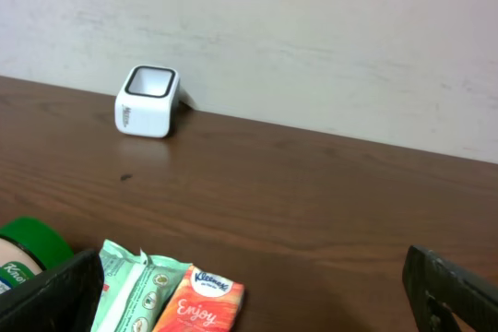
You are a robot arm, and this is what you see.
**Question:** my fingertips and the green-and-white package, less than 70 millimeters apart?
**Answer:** No.

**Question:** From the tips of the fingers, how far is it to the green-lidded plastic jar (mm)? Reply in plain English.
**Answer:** From the fingertips, the distance to the green-lidded plastic jar comes to 200 millimeters.

